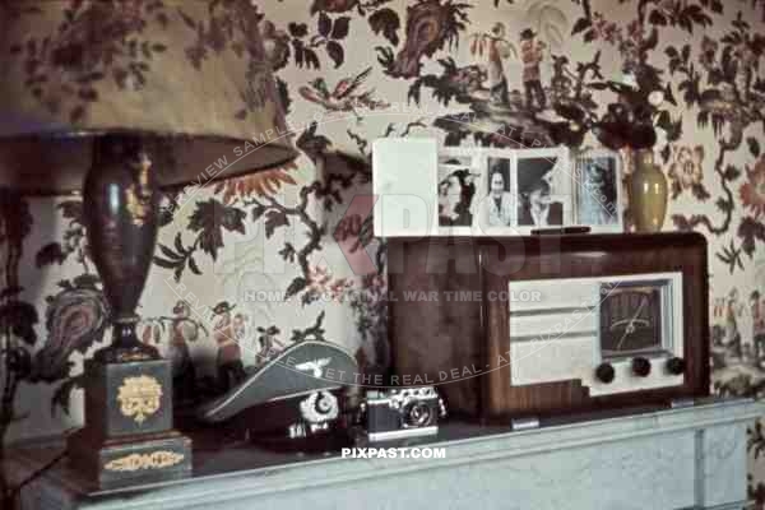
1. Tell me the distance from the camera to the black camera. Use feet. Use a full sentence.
In this image, the depth of the black camera is roughly 6.9 feet.
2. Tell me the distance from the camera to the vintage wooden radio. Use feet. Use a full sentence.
The camera is separated from the vintage wooden radio by 7.3 feet.
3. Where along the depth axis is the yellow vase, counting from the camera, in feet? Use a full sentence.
The distance from the camera to the yellow vase is 8.2 feet.
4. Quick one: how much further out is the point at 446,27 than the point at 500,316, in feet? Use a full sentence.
Depth-wise, the point at 446,27 exceeds the point at 500,316 by 1.2 feet.
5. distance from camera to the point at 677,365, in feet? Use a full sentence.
The distance between the lens and the point at 677,365 is 7.6 feet.
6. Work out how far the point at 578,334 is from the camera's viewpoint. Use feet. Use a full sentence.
The z-distance from the camera to the point at 578,334 is 7.4 feet.
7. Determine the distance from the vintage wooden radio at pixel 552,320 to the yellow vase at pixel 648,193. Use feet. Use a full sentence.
The vector from the vintage wooden radio at pixel 552,320 to the yellow vase at pixel 648,193 has a length of 1.4 feet.
